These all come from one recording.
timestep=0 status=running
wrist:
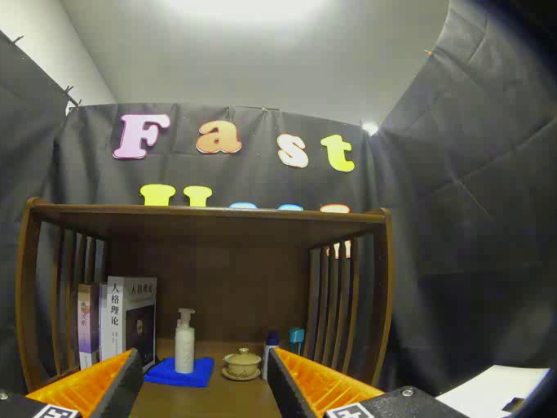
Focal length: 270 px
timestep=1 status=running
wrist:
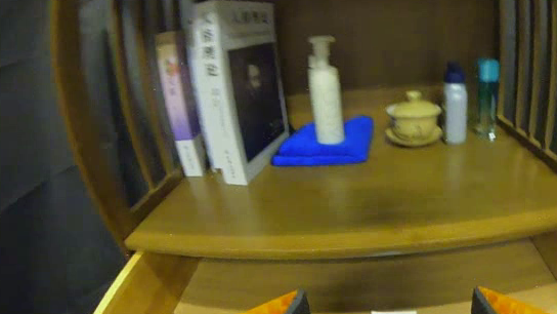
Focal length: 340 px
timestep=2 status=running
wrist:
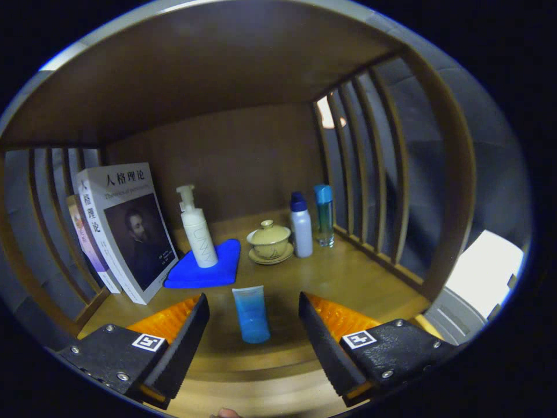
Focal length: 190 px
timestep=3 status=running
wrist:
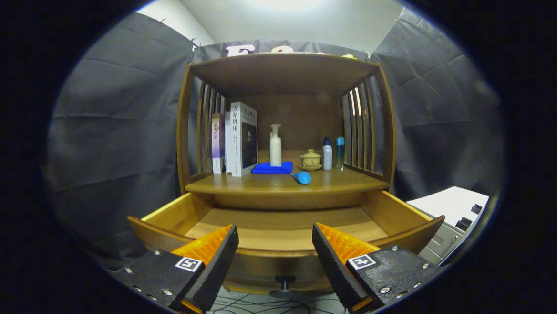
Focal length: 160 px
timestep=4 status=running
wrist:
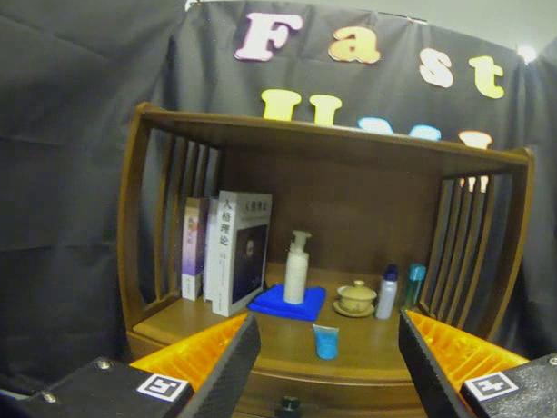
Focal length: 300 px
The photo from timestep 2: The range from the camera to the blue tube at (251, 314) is 19.7 centimetres.
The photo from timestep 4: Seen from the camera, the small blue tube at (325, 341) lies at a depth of 42.0 centimetres.
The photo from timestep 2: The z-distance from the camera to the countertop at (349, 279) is 26.3 centimetres.
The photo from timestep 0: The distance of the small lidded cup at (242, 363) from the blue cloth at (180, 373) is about 13.9 centimetres.
